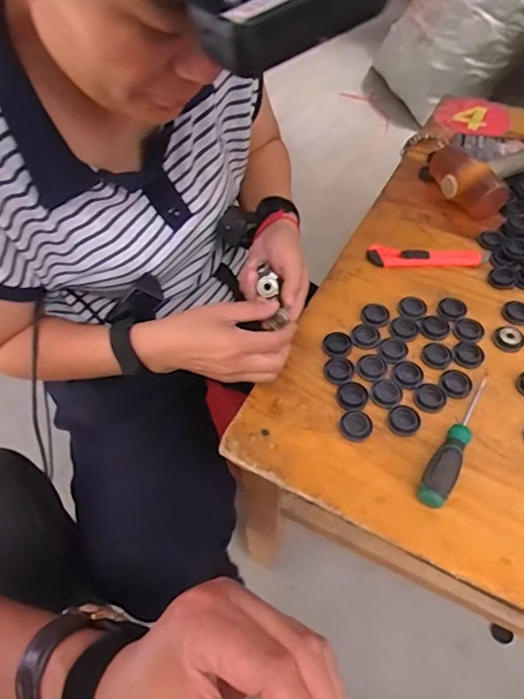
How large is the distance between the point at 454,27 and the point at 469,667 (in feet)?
5.405

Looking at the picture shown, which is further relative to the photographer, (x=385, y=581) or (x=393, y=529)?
(x=385, y=581)

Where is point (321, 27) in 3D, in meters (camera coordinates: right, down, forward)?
(0.030, -0.161, 0.248)

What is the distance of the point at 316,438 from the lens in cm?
49.4

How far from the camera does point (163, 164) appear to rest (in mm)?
525

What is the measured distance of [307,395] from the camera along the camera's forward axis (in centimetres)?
52.2

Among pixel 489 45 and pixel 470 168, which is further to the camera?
pixel 489 45

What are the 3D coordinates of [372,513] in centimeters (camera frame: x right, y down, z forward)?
(10.0, 14.9, 45.1)

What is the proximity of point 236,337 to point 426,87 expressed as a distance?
5.252ft

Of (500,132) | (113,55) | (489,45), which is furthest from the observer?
(489,45)

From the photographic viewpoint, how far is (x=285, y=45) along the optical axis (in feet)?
0.791

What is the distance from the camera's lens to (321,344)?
21.96 inches

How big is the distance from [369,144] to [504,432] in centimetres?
134.0

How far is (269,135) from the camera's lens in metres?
0.653

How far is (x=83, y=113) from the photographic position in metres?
0.445

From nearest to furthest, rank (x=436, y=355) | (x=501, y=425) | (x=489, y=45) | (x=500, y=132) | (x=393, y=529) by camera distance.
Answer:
(x=393, y=529) < (x=501, y=425) < (x=436, y=355) < (x=500, y=132) < (x=489, y=45)

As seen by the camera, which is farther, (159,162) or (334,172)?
(334,172)

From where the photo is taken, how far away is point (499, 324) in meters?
0.563

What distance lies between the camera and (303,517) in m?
0.581

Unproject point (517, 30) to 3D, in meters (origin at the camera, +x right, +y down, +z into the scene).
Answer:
(0.743, -0.927, 1.438)

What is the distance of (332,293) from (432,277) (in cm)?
12.4

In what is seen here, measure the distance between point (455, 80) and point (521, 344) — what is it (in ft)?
4.592

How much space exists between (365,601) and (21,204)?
2.574 ft
